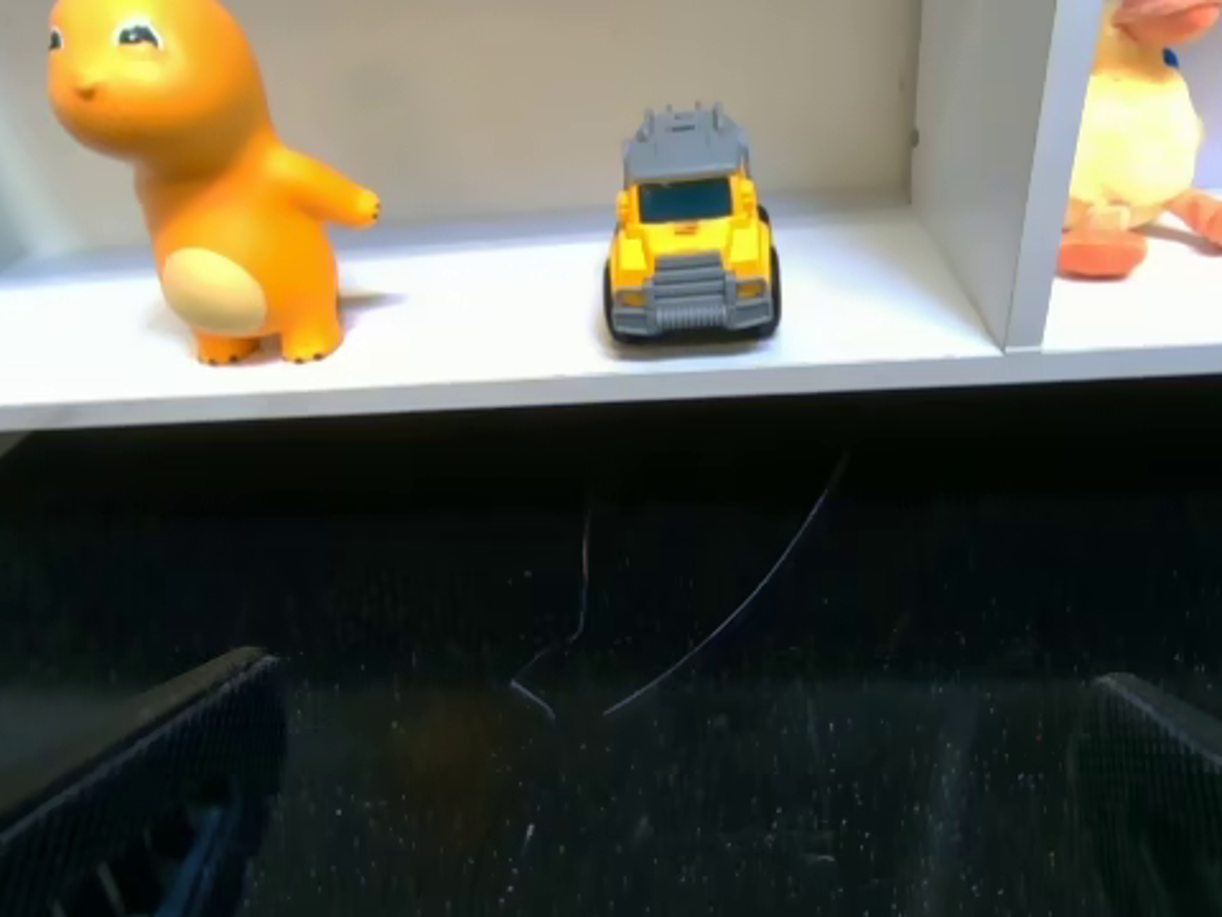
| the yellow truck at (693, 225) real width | 5.5 cm |
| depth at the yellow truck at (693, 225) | 28.4 cm |
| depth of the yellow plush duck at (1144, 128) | 31.7 cm |
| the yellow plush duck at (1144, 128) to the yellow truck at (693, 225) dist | 18.6 cm |
